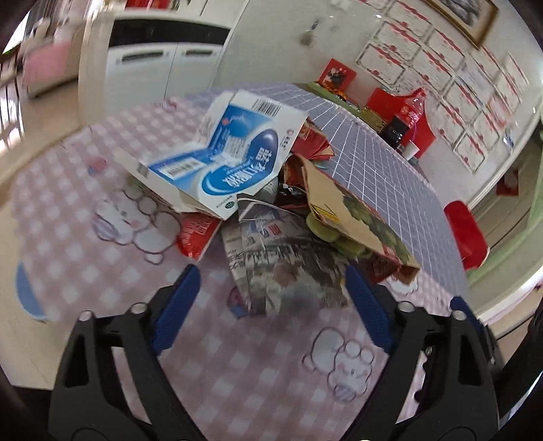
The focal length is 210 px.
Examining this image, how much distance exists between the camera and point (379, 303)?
0.257ft

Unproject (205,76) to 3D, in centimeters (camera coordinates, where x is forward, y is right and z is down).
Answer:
(121.6, -48.4, -94.5)

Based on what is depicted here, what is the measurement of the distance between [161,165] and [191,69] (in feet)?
4.248

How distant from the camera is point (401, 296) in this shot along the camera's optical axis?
0.232 m

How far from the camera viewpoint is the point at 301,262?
13.2 centimetres

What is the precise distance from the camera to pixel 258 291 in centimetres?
10.8

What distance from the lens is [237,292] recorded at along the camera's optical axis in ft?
0.503

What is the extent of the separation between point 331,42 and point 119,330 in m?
1.420

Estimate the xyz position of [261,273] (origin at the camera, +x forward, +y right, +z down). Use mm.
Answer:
(116, -7, 37)

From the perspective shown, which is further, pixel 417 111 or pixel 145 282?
pixel 417 111

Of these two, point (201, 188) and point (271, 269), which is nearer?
point (271, 269)

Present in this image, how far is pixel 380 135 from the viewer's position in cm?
88.6

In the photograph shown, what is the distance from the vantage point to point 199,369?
10.3 centimetres

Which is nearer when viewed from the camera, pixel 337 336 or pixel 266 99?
pixel 337 336

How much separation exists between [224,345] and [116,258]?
10.2 cm

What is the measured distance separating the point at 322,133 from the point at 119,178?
0.290 metres

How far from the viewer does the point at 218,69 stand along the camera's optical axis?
1272 mm

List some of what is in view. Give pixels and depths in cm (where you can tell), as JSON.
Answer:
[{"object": "blue-and-white box", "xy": [234, 156], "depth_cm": 23.2}, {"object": "crumpled newspaper", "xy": [281, 267], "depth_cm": 12.3}, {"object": "counter", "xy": [85, 257]}, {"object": "red wrapper", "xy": [195, 233], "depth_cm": 14.9}]
